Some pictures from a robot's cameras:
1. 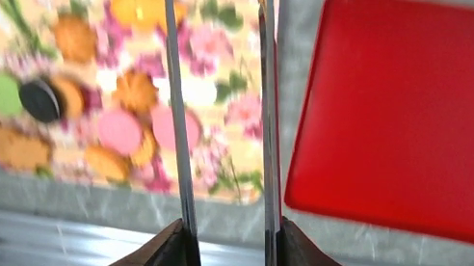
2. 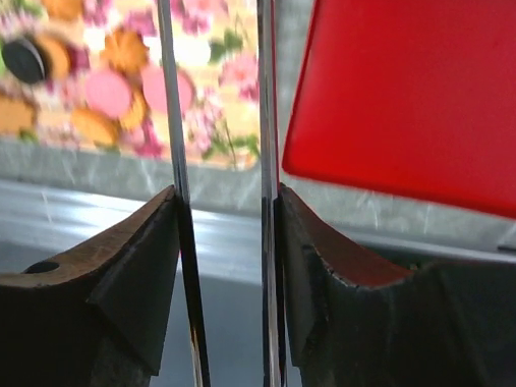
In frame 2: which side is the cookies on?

Left.

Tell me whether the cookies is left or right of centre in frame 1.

Left.

